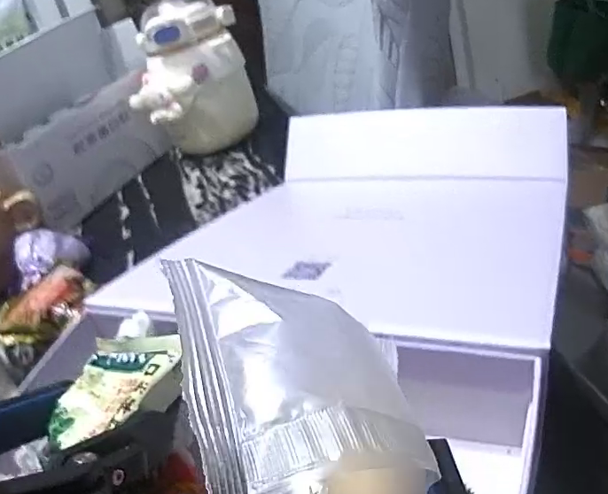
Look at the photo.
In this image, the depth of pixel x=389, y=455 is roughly 3.5 in.
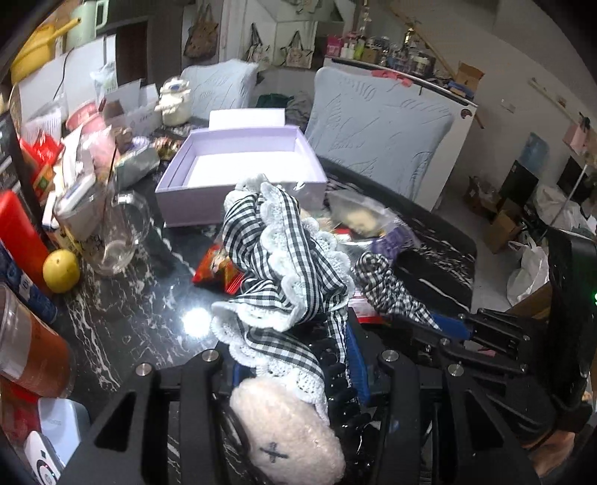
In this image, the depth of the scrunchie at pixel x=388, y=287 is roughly 6.5 in.
